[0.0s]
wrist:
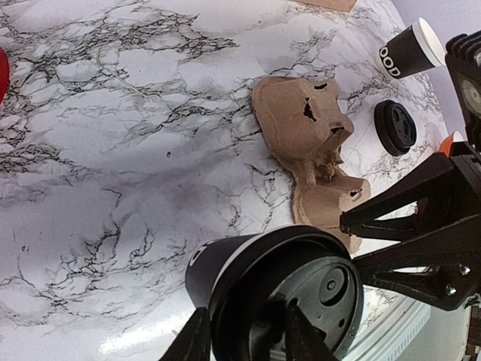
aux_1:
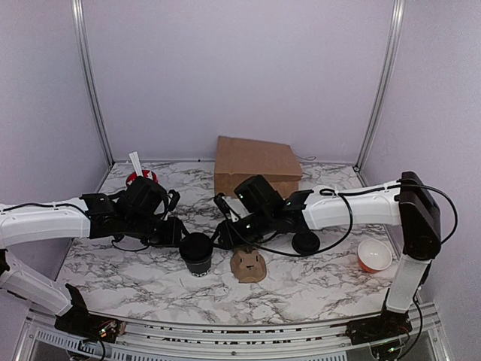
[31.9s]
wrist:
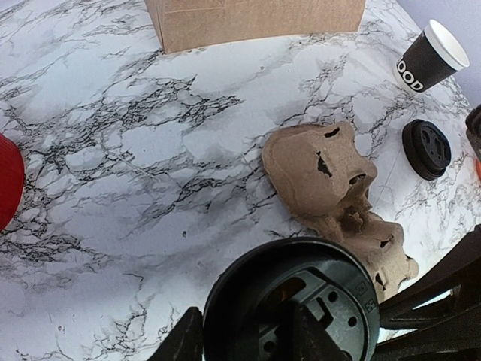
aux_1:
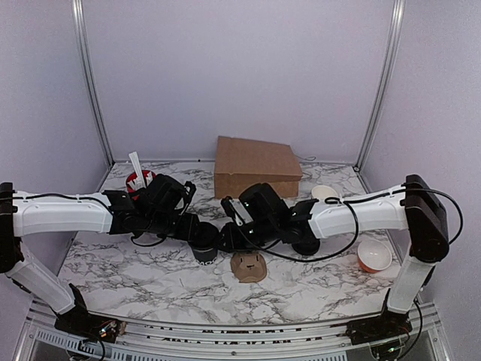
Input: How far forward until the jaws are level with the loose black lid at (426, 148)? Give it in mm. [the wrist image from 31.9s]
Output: approx. 205 mm
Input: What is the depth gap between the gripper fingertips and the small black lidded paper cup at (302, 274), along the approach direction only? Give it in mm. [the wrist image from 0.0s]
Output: approx. 8 mm
